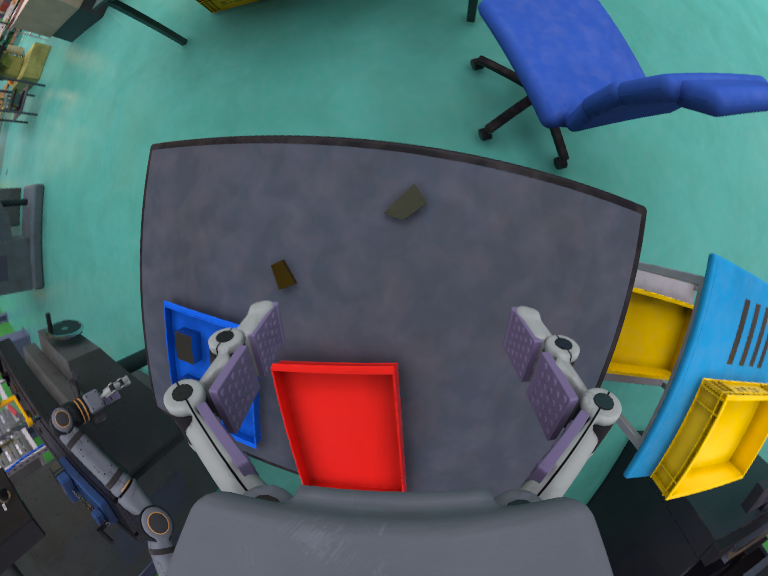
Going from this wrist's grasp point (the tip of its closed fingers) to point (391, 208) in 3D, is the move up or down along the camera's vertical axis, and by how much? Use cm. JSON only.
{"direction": "up", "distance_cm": 10.9}

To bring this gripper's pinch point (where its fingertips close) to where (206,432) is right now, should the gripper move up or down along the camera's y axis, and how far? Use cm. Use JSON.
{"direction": "down", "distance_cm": 2.3}

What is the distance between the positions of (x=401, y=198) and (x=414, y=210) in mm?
21

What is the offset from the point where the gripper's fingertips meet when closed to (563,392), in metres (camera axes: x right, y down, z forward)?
(0.053, 0.017, -0.056)

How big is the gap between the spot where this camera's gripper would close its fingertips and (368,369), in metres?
0.238

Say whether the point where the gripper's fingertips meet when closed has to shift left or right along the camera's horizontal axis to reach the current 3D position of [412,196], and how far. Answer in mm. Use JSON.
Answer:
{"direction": "right", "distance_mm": 28}

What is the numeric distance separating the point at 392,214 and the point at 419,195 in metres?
0.038

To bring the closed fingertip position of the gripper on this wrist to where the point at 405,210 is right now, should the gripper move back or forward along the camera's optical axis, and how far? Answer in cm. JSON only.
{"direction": "forward", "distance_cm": 20.4}

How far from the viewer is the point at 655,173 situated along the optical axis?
3.204ft

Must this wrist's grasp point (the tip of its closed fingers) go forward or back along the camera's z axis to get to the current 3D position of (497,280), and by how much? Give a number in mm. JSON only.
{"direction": "forward", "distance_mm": 207}

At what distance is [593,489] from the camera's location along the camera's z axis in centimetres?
131.9

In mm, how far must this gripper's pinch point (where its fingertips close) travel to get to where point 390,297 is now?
232

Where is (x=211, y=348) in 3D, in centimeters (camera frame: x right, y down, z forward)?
(-6.5, 2.3, 10.1)

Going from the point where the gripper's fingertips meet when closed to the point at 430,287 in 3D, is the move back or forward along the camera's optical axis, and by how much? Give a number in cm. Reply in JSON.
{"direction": "forward", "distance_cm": 22.2}

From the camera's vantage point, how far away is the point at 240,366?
0.098 meters

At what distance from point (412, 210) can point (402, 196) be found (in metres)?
0.020

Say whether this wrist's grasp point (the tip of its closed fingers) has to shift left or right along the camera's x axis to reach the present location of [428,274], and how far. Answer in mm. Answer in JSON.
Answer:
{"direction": "right", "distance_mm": 48}

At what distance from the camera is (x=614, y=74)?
54.8 cm

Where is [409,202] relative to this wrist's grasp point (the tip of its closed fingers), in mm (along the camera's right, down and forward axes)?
(24, -115, 201)

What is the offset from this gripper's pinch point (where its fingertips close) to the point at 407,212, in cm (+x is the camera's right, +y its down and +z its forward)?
(2.2, -10.4, 20.4)
